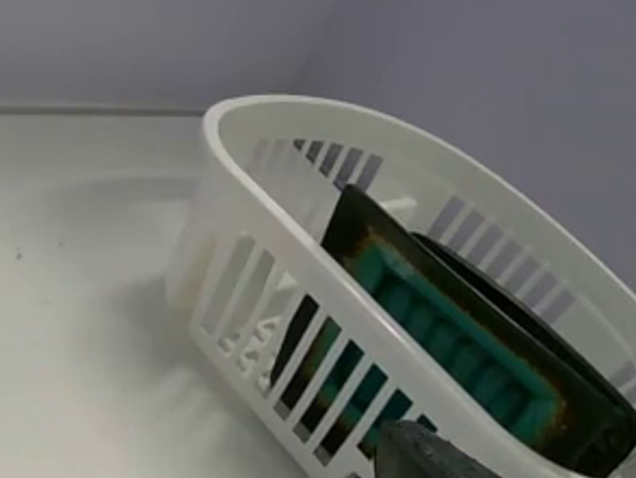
Estimate depth: the point at x=3, y=412. Use m. A rough figure will do. Digits only.
Answer: 0.51
For this image, determine the depth of the point at x=171, y=163. Use m. A rough figure will do. Digits only.
Answer: 0.87
Depth estimate for the point at x=37, y=14, please. Use m. A rough figure will do. Digits only.
Answer: 0.79
The point at x=310, y=40 — depth in m? A rough figure will do. Digits only.
Answer: 1.07
